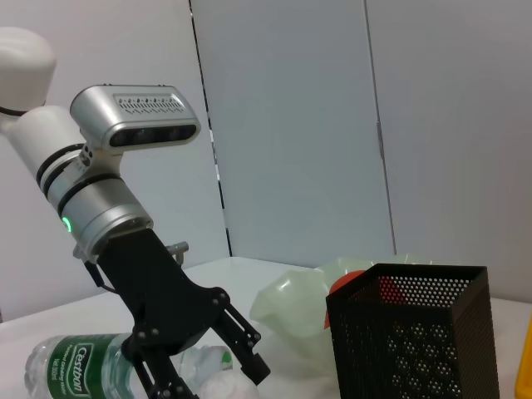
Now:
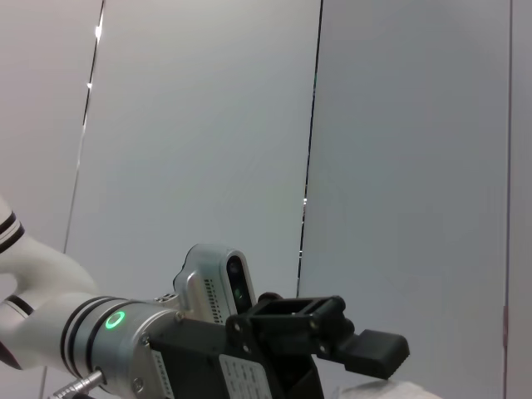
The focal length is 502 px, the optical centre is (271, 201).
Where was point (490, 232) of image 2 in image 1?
[356, 55]
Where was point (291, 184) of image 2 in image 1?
[180, 48]
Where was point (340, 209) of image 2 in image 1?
[232, 64]
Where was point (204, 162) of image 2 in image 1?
[82, 46]
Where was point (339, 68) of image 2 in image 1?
out of view
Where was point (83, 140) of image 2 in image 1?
out of view
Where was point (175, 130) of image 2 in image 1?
[40, 19]
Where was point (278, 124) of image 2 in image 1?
out of view
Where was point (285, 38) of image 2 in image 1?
out of view
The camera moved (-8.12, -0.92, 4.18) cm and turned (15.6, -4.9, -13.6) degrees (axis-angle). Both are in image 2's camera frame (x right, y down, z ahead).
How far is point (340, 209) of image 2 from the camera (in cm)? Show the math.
In image 1: (232, 64)
Lens distortion: small
Without the rotation = (232, 64) rotated by (-15.6, 4.9, 13.6) degrees = (292, 203)
Disparity in x = 292 - 340 = -48 px
Pixels from centre = 292 - 271 = 21 px
Depth = (focal length × move right - pixels from centre × move ahead) / disparity = (502 × (-8.12) - 21 × 4.18) / (-48) = (-4076.24 - 87.78) / (-48) = -4164.02 / (-48) = 86.8 cm
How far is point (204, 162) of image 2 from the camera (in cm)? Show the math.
In image 1: (82, 46)
Lens distortion: small
Without the rotation = (82, 46) rotated by (-15.6, 4.9, 13.6) degrees = (161, 157)
Disparity in x = 161 - 204 = -43 px
Pixels from centre = 161 - 271 = -110 px
Depth = (focal length × move right - pixels from centre × move ahead) / disparity = (502 × (-8.12) - (-110) × 4.18) / (-43) = (-4076.24 - (-459.8)) / (-43) = -3616.44 / (-43) = 84.1 cm
